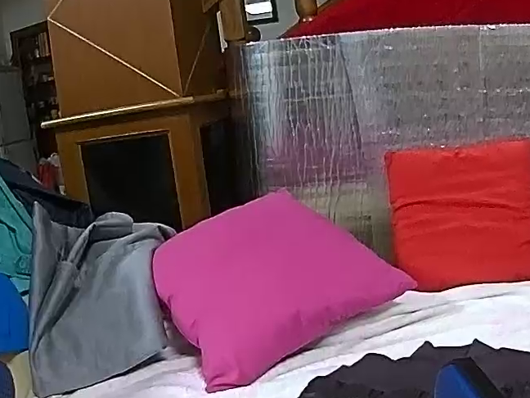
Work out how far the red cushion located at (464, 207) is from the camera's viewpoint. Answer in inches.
Its depth is about 43.5 in.
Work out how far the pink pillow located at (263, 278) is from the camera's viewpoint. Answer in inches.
Its depth is about 33.2 in.
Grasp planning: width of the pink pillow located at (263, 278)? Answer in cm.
It measures about 35.4 cm.
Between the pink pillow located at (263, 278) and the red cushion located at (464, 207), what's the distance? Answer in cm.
Around 58.8 cm.
